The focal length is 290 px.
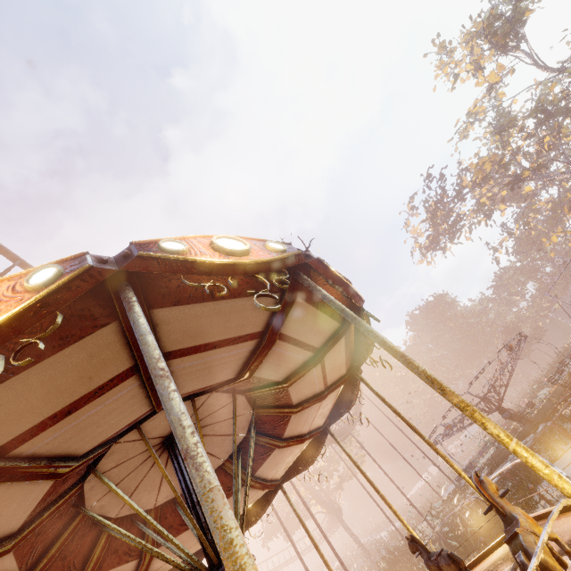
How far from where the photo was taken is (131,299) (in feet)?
7.21

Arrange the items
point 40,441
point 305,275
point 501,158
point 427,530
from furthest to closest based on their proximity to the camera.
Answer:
1. point 501,158
2. point 427,530
3. point 305,275
4. point 40,441

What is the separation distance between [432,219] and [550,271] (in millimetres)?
41107

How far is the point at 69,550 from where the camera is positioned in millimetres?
4016

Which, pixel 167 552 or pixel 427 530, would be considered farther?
pixel 427 530

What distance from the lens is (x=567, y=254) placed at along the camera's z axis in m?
54.6

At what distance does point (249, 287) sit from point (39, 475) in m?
2.69

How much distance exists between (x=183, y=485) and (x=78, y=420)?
2419 mm

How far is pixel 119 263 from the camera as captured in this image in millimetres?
2287

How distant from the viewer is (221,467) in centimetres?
586

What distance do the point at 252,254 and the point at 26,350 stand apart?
197cm

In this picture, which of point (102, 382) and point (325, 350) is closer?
point (102, 382)

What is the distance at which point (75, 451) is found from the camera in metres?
2.92

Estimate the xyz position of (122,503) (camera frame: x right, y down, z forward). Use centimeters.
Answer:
(-264, 354, 463)

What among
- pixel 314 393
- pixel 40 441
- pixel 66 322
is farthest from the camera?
pixel 314 393

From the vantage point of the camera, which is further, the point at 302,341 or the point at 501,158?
the point at 501,158

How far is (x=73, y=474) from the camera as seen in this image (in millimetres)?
3379

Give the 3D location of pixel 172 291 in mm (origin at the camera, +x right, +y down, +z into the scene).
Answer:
(-1065, 55, 2693)

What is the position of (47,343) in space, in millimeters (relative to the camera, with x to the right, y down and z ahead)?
(-1880, 462, 2258)

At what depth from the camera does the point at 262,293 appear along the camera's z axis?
8.30ft

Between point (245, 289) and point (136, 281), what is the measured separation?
1130mm

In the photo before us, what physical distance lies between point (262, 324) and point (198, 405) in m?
2.02

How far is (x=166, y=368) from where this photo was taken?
1.72 meters
